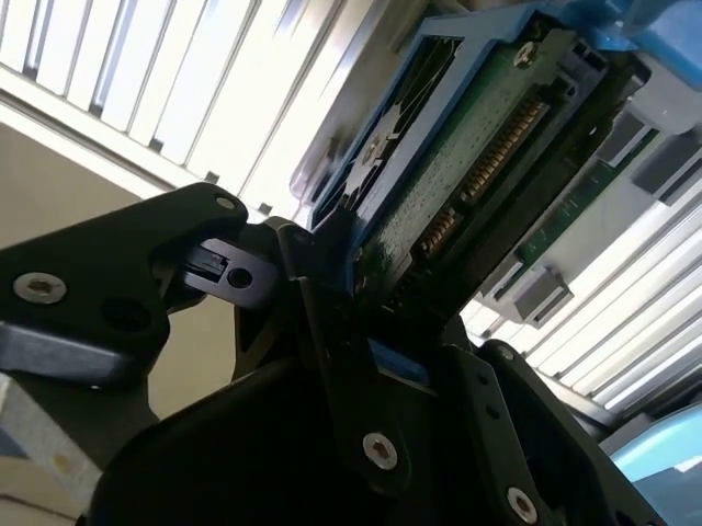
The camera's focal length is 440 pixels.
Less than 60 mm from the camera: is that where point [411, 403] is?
no
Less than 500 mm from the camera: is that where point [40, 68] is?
yes
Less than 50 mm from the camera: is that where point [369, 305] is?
no
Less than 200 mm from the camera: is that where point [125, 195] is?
no
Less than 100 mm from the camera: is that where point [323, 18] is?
no
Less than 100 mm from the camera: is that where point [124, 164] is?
no
